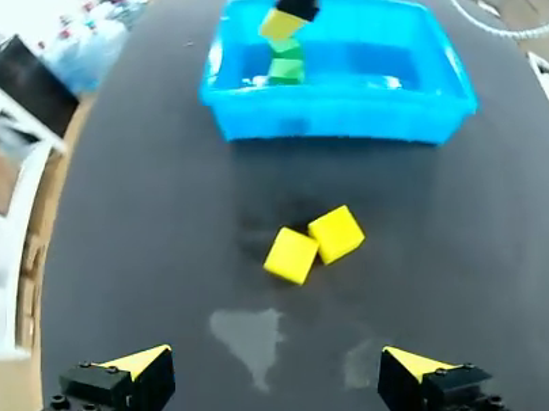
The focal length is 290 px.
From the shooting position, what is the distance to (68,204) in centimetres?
27.8

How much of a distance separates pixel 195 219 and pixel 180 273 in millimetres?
51

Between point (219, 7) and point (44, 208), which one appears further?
point (44, 208)

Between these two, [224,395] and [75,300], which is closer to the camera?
[224,395]

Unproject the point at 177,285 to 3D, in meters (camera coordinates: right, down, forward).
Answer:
(-0.085, 0.068, 0.231)

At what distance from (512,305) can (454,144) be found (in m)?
0.175

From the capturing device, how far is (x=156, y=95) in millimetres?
318

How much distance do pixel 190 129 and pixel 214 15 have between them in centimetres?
24.1

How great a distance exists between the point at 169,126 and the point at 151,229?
0.390 ft

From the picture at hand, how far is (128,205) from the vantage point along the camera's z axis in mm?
266

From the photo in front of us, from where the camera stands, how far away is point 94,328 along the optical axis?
0.223 m

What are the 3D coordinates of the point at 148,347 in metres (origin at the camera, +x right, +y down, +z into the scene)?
(-0.113, 0.123, 0.213)

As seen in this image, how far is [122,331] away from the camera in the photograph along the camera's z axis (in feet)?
0.722

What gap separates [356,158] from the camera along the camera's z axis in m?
0.258

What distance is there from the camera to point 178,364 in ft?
0.677

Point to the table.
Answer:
(140, 254)

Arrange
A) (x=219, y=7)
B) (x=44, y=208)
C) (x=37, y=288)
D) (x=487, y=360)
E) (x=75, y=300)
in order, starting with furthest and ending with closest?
(x=44, y=208)
(x=37, y=288)
(x=219, y=7)
(x=75, y=300)
(x=487, y=360)

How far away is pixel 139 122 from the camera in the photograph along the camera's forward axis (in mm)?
305
